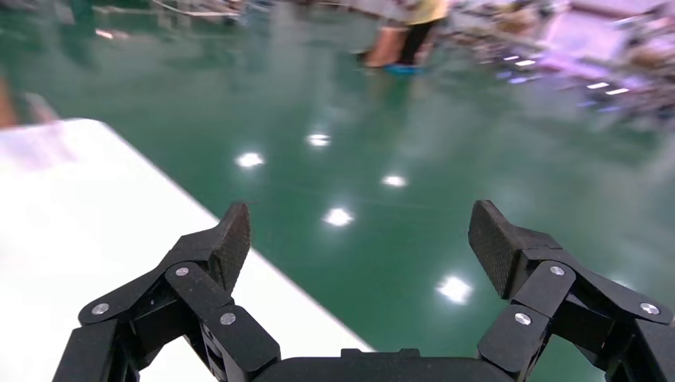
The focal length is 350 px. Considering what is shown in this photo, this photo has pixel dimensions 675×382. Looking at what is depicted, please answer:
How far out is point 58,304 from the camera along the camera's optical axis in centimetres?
49.1

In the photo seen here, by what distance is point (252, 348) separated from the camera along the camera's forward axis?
0.073 meters

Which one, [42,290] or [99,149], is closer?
[42,290]

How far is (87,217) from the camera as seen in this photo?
62.0 cm

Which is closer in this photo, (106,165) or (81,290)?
(81,290)

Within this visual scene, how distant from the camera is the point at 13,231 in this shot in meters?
0.581

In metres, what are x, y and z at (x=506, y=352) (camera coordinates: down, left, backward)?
(0.032, -0.034, -0.070)

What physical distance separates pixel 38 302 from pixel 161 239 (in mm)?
179

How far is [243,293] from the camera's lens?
532 millimetres

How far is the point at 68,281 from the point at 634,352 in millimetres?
657

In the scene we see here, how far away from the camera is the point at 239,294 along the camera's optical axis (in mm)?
528

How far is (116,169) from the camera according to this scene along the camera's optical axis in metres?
0.729

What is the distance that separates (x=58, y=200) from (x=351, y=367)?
78.5 cm

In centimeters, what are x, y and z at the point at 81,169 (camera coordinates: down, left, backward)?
(-5.2, 53.8, -71.6)

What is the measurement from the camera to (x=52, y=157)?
737mm

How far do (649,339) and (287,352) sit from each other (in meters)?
0.454

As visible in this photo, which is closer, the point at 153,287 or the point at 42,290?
the point at 153,287

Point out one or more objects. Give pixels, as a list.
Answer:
- green floor [361,231]
